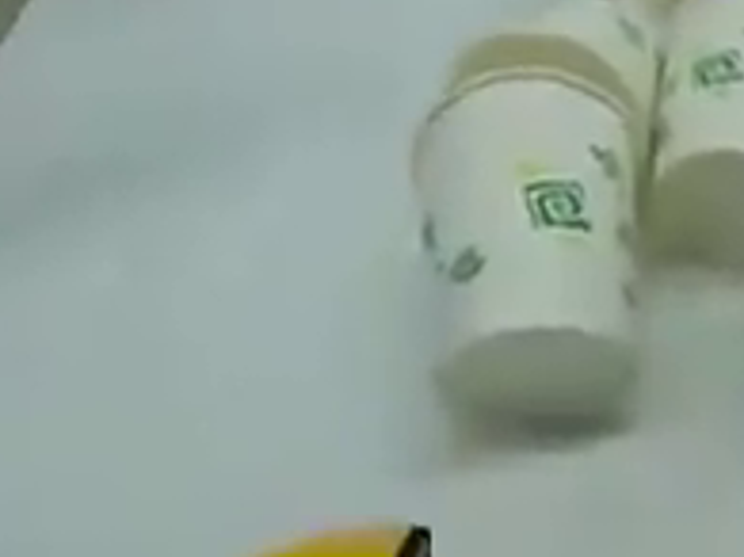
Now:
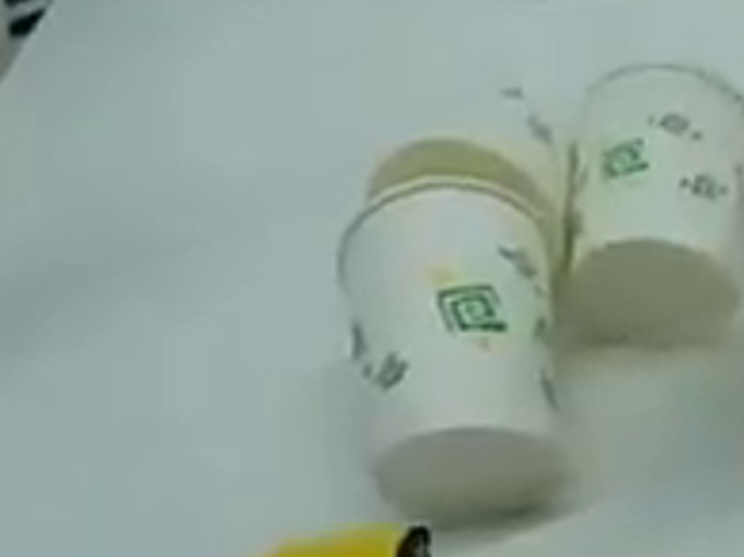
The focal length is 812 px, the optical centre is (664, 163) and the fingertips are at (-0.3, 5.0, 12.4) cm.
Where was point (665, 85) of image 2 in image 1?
out of view
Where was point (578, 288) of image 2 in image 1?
[661, 195]
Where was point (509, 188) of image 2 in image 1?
[601, 86]
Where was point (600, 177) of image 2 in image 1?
[692, 85]
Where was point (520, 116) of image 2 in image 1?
[612, 16]
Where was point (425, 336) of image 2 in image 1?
[507, 230]
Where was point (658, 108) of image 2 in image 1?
out of view
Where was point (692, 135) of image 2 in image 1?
out of view
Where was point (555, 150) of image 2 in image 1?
[645, 54]
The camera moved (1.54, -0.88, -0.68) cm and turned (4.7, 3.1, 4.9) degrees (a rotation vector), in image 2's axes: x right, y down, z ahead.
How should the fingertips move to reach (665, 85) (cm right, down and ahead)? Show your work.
Match in image 1: out of view, so can't triangulate
Estimated depth ≈ 30.0 cm
Right of the camera = (x - centre x) * depth / focal length = (665 - 664) * 30.0 / 812 = 0.0 cm
Down from the camera = (y - centre y) * depth / focal length = (85 - 163) * 30.0 / 812 = -2.9 cm
Offset = (right, down, depth) - fingertips = (0.0, -2.9, 30.0) - (-0.3, 5.0, 12.4) = (0.3, -7.9, 17.6) cm
Between the fingers? no
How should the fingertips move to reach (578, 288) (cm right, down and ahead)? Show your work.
Match in image 1: (661, 195)
Lens distortion: small
With the camera's turn undone = (661, 195) rotated by (-4.7, -3.1, -4.9) degrees = (623, 264)
Disparity in x = 623 - 578 = 45 px
Pixels from centre = 623 - 664 = -41 px
Depth = (focal length * move right - pixels from centre * move ahead) / disparity = (812 * 1.54 - (-41) * (-0.68)) / 45 = (1250.48 - 27.88) / 45 = 1222.6 / 45 = 27.2 cm
Right of the camera = (x - centre x) * depth / focal length = (578 - 664) * 27.2 / 812 = -2.9 cm
Down from the camera = (y - centre y) * depth / focal length = (288 - 163) * 27.2 / 812 = 4.2 cm
Offset = (right, down, depth) - fingertips = (-2.9, 4.2, 27.2) - (-0.3, 5.0, 12.4) = (-2.6, -0.8, 14.8) cm
Between the fingers? no
